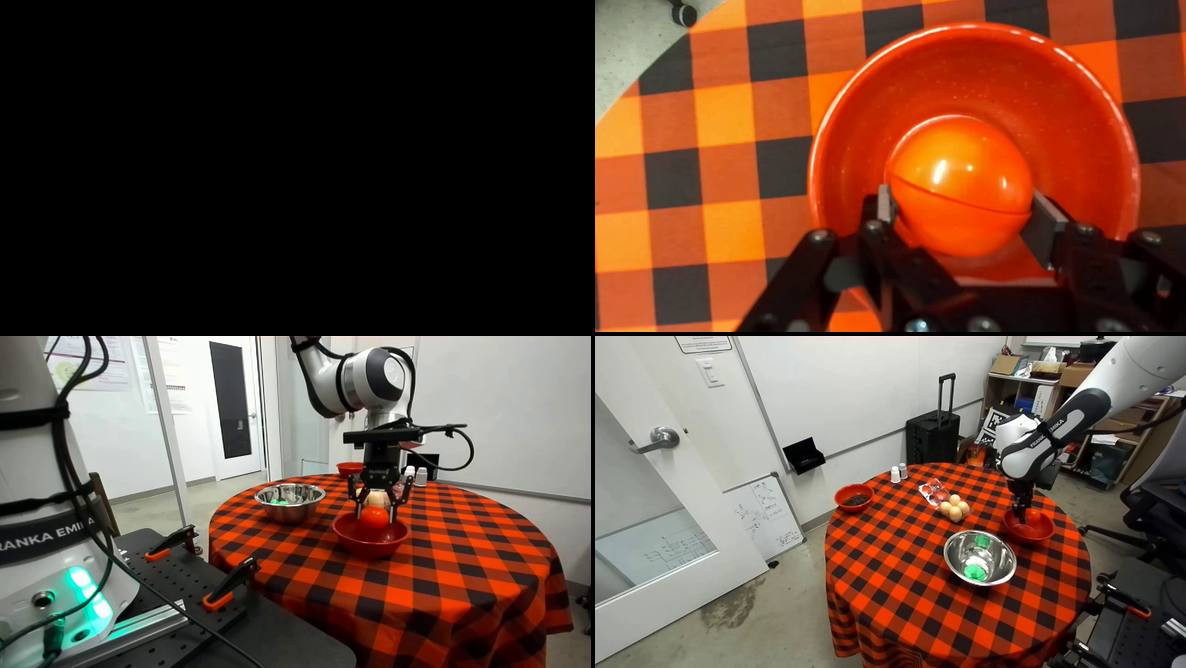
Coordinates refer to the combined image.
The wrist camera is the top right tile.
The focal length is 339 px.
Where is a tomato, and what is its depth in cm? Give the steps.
Position in the image: (962, 184)
Edges: (901, 213), (1022, 156)
Apparent span = sqrt((1022 - 901)**2 + (213 - 156)**2) = 134 px
True span ~ 6.0 cm
Distance from the camera = focal length * true span / apparent span = 339 * 6.0 / 134 = 15.2 cm
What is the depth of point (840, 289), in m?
0.116
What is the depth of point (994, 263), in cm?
19.7
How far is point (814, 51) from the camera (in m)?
0.232
